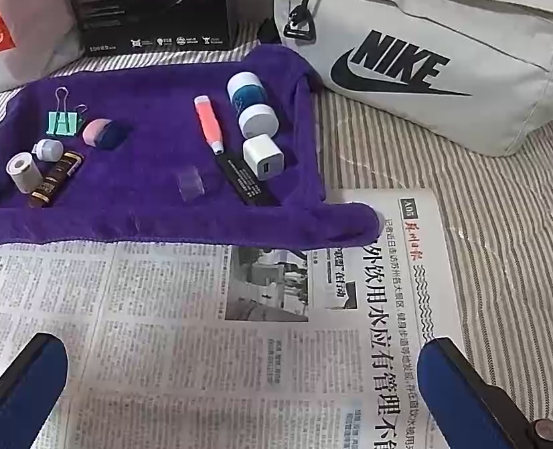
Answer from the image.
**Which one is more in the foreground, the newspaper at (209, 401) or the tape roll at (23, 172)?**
The newspaper.

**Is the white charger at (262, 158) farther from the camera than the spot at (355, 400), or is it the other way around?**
The white charger at (262, 158).

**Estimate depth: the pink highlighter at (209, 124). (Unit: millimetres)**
About 391 mm.

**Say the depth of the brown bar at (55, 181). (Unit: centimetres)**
About 35.3 cm.

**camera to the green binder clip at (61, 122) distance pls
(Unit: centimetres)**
About 40.0 cm.

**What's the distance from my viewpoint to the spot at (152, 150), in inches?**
About 15.2 in.

